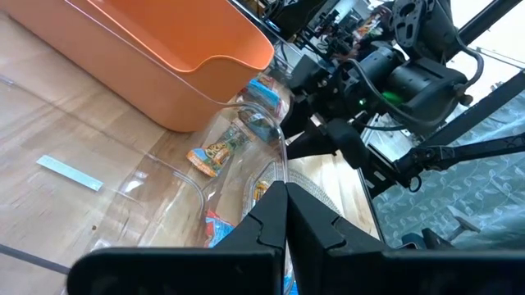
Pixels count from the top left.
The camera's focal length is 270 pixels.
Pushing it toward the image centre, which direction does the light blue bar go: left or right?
Right.
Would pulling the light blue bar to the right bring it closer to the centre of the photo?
Yes.
